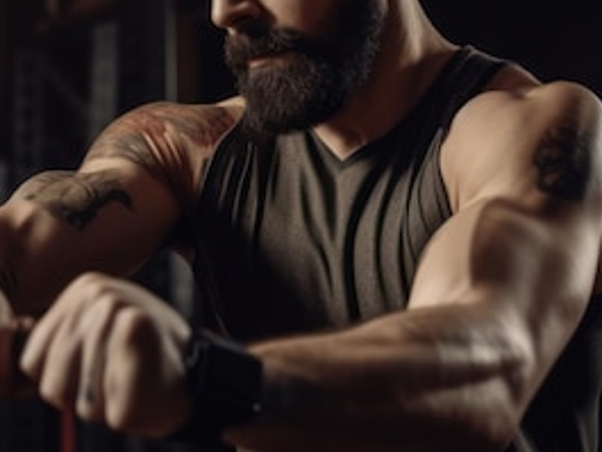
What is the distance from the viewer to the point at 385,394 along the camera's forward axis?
3.14 feet

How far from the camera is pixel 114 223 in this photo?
1501 millimetres

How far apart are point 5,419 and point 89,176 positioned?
13.5ft

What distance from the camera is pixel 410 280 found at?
1.37 metres

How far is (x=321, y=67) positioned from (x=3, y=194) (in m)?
4.58

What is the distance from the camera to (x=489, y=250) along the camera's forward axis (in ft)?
3.69

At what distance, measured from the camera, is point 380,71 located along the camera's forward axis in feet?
4.75

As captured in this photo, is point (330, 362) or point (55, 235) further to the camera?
point (55, 235)

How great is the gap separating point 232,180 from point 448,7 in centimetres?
488

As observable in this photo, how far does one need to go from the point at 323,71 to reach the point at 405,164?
4.5 inches

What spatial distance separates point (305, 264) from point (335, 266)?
0.04m

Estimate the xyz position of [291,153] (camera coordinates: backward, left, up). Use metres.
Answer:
(-1.49, 0.01, 0.07)

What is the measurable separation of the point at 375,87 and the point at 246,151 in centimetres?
16

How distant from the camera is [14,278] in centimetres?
145

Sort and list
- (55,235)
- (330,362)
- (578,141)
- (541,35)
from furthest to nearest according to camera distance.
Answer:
(541,35) > (55,235) > (578,141) > (330,362)

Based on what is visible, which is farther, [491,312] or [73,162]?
[73,162]

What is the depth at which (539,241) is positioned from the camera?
116cm

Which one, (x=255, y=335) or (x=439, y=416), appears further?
(x=255, y=335)

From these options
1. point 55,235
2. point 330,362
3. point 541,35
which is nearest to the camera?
point 330,362

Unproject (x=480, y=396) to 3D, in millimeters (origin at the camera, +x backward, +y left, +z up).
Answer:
(-1007, -120, -114)

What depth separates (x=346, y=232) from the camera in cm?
140

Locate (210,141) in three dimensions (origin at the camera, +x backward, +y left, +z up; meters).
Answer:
(-1.59, 0.09, 0.09)

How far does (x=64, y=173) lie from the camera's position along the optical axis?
5.27ft
